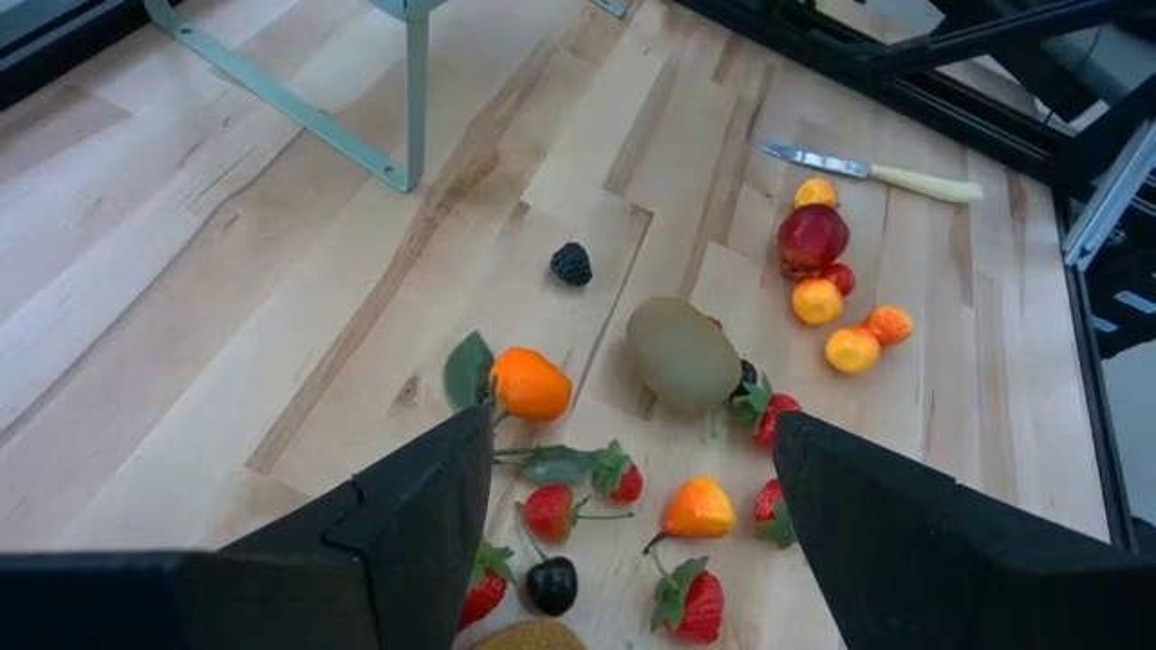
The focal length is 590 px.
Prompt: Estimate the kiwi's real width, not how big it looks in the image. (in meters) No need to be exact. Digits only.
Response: 0.07

